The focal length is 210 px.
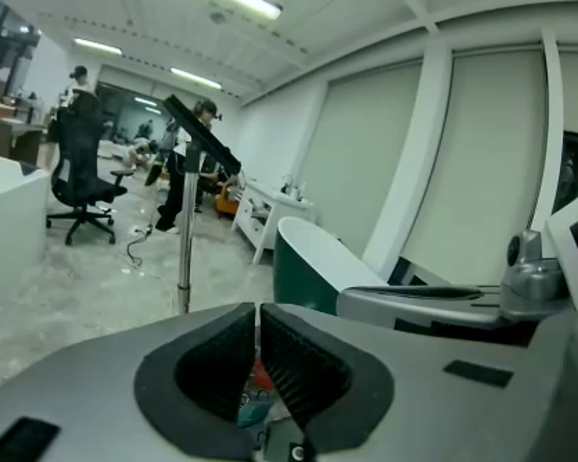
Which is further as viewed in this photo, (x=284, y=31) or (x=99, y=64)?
(x=99, y=64)

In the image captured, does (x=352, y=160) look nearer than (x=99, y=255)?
No

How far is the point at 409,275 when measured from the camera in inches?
77.00

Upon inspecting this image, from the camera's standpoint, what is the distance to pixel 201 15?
5.460 feet

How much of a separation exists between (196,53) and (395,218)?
15.403 ft

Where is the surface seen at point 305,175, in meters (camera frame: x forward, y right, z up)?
(2.860, 0.243, 0.768)

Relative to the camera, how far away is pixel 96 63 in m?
2.73

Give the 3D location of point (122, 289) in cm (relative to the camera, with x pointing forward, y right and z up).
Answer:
(107.6, -103.0, -40.8)

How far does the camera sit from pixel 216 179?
3.30 meters

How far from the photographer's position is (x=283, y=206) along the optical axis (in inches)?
86.65

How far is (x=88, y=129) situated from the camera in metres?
0.90

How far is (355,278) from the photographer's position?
5.183ft

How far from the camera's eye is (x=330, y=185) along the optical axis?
2447 millimetres

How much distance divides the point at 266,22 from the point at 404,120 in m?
2.17

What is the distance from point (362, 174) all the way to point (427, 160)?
0.72m

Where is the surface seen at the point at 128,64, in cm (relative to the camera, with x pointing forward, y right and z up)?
(306.0, -368.6, 385.1)

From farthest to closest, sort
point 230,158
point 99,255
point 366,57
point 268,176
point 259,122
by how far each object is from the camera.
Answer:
point 259,122 > point 268,176 > point 366,57 > point 99,255 > point 230,158

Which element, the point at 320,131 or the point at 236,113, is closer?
the point at 320,131

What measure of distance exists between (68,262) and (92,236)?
1.452 feet

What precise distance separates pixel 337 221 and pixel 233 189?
1.72 m

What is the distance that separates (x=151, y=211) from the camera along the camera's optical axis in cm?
235.4

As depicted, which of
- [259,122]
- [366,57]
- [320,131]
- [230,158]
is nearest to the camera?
[230,158]

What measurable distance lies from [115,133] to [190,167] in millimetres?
5673
